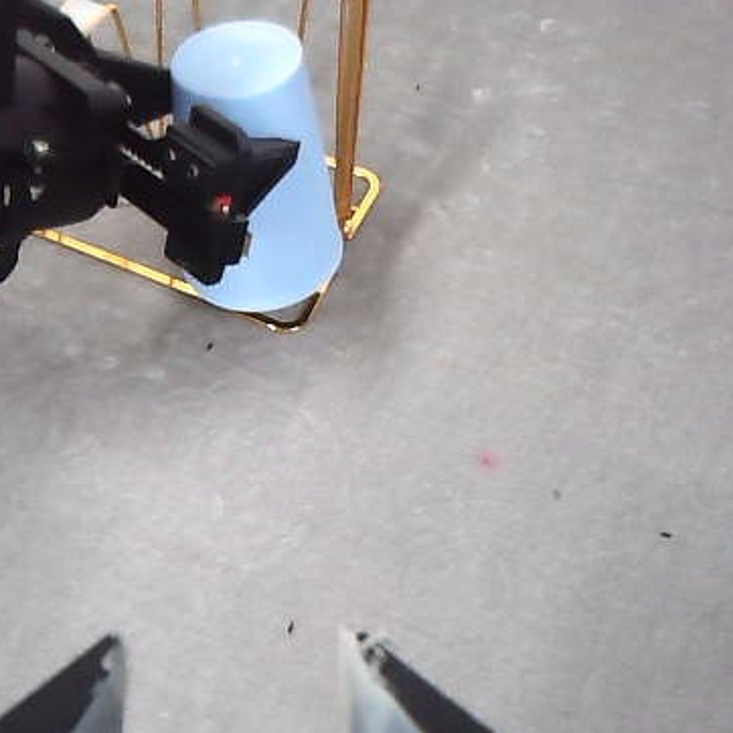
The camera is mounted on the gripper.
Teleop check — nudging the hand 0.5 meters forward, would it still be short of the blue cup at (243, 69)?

nope

